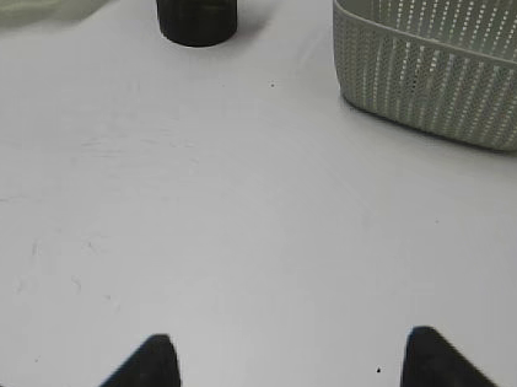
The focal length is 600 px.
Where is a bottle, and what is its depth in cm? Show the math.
Position in the image: (197, 10)
Opposite edges: (159, 13), (236, 13)
Span in the image = 236 - 159 = 77 px
Actual span ≈ 7.2 cm
Distance from the camera = focal length × actual span / span in the image = 600 × 7.2 / 77 = 56.1 cm
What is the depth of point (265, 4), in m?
0.623
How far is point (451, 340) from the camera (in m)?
0.384
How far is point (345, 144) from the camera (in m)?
0.497
